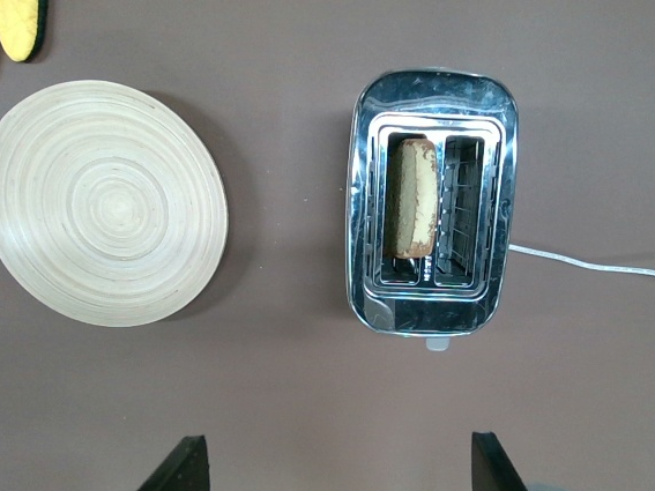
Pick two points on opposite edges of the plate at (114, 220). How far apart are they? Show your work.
Actual size ≈ 30.1 cm
Edge pixels: (112, 83), (112, 326)
Size in pixels = 326 - 83 = 243 px
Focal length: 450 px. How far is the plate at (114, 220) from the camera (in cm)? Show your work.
Distance from the camera = focal length · actual size / size in pixels = 450 · 30.1 / 243 = 55.7 cm
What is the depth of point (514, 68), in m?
0.554
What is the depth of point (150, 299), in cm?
58.5
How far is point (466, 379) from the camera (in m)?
0.642
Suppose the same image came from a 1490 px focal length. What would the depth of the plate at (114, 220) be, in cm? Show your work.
Distance from the camera = focal length · actual size / size in pixels = 1490 · 30.1 / 243 = 184.6 cm
